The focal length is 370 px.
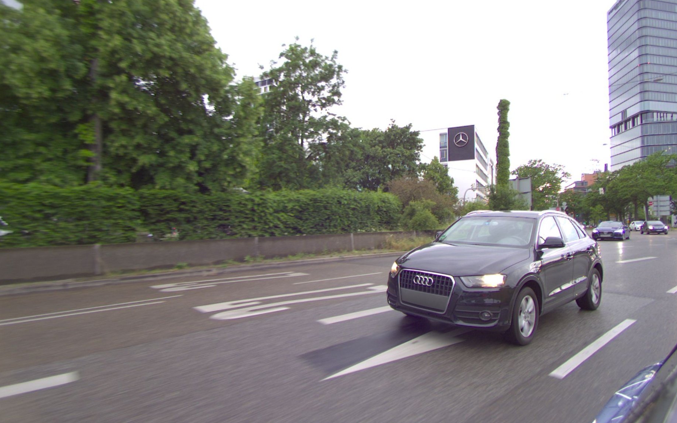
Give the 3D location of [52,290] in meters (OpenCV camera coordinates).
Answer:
(-6.85, 1.82, 8.67)

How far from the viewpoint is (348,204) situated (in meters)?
18.3

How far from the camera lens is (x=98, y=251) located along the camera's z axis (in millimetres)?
9970

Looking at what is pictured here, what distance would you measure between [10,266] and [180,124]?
6.55 m

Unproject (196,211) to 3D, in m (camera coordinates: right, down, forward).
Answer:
(-4.91, -0.02, 12.63)

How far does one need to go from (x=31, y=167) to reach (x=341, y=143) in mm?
12846

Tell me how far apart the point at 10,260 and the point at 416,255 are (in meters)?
9.72

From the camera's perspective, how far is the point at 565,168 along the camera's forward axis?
255ft

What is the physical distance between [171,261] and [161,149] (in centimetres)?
420

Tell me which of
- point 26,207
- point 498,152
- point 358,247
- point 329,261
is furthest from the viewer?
point 498,152

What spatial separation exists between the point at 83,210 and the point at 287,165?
9.45 meters

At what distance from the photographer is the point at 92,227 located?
10460 millimetres

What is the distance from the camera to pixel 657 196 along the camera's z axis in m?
58.2

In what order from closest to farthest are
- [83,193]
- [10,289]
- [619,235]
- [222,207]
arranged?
[10,289] < [83,193] < [222,207] < [619,235]

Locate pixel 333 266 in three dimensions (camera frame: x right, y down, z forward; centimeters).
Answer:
(-18, 176, 1223)

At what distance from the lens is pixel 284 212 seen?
15.2 metres

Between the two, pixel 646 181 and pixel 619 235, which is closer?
pixel 619 235

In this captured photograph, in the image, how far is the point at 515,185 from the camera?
27.1 meters

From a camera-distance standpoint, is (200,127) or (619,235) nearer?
(200,127)

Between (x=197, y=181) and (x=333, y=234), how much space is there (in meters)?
6.03

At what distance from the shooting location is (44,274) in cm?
912

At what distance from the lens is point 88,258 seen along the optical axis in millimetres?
9798

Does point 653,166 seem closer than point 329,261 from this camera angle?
No
